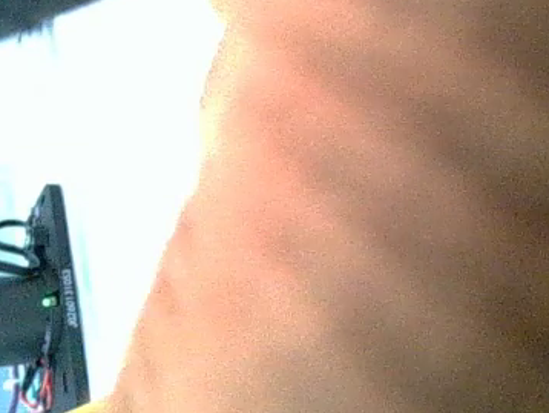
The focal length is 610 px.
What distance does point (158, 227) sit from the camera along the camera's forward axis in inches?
13.55

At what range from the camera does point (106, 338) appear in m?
0.397

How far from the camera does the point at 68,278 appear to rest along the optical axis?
0.453 metres

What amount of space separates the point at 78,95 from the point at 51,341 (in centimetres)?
18.0

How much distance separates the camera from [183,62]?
0.328 meters

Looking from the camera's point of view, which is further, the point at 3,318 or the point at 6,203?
the point at 6,203

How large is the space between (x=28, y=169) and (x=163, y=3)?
0.277m

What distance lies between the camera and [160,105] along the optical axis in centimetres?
35.0

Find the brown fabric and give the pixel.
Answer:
[463,208]

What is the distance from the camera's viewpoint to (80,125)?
45.6cm

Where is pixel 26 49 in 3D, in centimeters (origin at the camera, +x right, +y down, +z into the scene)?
(-24.2, -15.3, 59.1)

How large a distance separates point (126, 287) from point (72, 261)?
10.2 cm

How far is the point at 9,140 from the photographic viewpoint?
624mm

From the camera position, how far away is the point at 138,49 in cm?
37.8

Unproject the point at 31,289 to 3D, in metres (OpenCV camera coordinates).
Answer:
(-0.174, 0.058, 0.449)

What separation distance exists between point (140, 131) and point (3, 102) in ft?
1.154
